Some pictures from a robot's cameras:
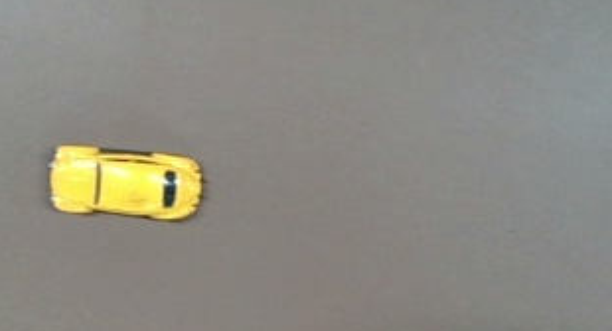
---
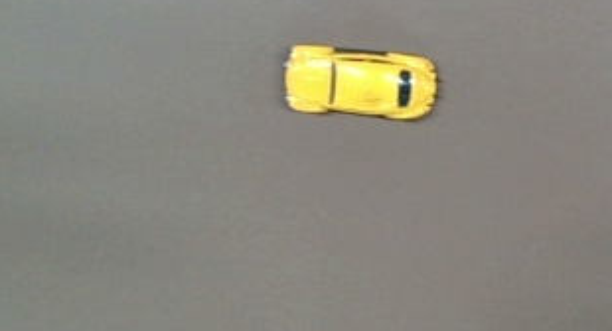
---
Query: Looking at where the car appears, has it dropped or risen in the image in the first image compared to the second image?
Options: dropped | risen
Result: dropped
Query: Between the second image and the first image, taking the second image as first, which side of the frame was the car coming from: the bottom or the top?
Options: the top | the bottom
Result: the top
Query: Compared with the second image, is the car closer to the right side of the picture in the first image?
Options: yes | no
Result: no
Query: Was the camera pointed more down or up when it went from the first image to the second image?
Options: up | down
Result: down
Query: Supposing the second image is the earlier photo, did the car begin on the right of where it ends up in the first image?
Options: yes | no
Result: yes
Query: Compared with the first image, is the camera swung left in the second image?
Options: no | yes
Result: yes
